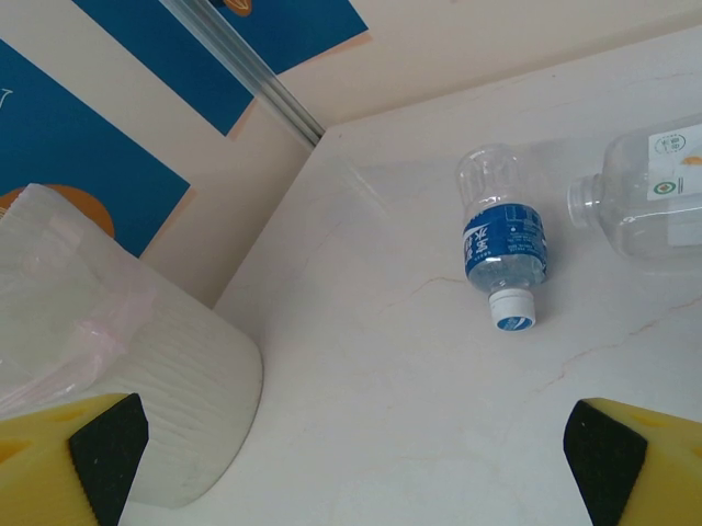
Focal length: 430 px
Q1. Can you tell me which way the gripper should slide sideways to avoid the blue-labelled bottle?
[1] left
[2] right
A1. [1] left

Q2. In the camera view, which horizontal direction from the white cap at (x=512, y=311) is the gripper in?
[1] right
[2] left
A2. [2] left

